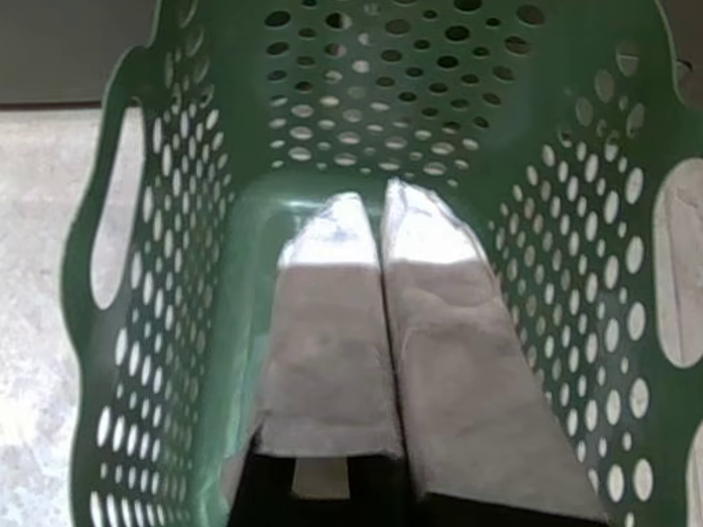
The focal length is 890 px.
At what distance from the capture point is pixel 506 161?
2.185 ft

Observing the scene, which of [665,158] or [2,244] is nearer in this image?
[665,158]

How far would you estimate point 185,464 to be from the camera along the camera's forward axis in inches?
24.99

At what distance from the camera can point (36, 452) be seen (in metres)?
0.678

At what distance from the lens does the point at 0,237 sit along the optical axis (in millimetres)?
731

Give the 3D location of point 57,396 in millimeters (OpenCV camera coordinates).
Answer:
(-234, 106, 693)

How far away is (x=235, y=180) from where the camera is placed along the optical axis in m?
0.713

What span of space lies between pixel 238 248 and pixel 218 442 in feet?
0.520

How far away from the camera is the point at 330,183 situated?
75.0 centimetres

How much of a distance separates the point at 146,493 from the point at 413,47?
32.5 centimetres

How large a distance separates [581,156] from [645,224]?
11.3 cm

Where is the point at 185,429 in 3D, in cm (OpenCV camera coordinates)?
(-11.8, 11.8, 62.5)

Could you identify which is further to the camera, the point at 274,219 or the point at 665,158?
the point at 274,219

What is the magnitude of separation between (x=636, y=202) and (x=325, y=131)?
280 mm

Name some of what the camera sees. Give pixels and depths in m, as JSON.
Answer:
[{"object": "green laundry basket", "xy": [410, 72], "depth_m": 0.610}]

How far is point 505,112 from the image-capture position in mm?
630

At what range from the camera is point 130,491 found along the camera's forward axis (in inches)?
18.64
